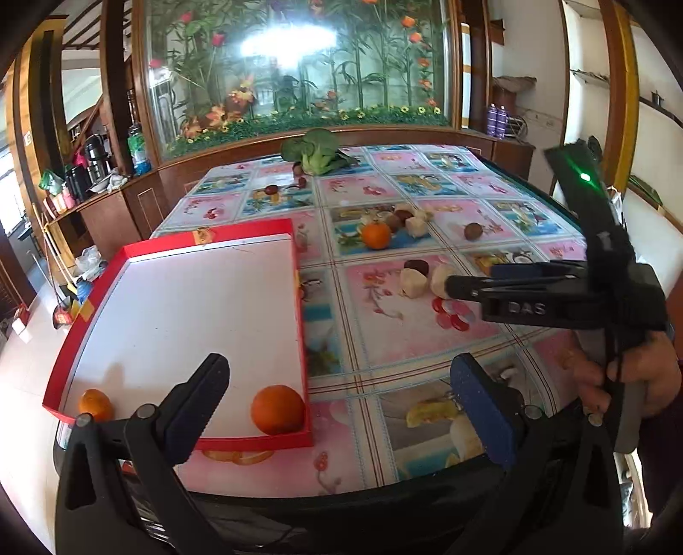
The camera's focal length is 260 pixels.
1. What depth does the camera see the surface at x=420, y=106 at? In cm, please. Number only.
127.0
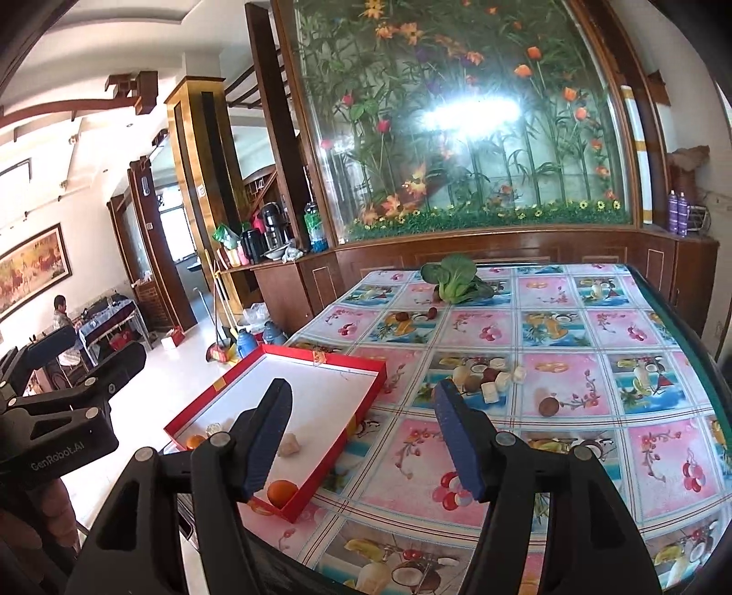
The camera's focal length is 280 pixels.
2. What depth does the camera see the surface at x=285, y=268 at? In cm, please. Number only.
170.7
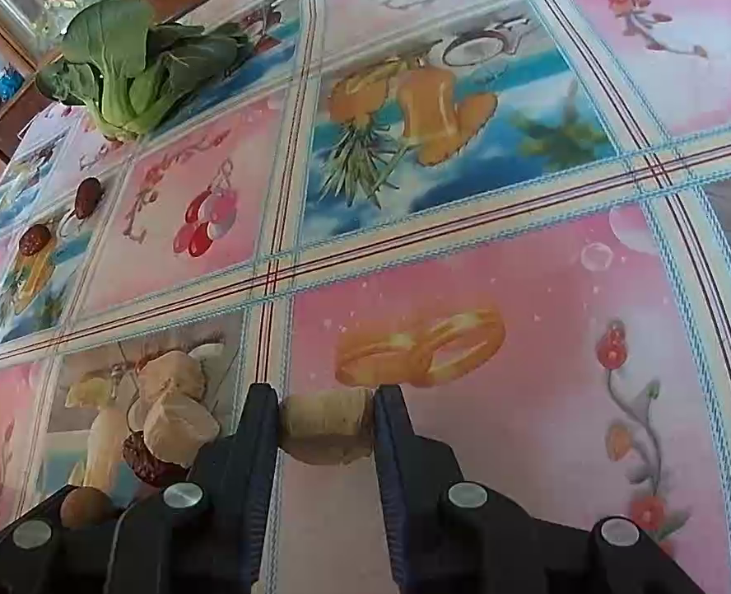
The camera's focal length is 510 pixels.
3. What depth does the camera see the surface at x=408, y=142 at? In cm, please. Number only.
20.3
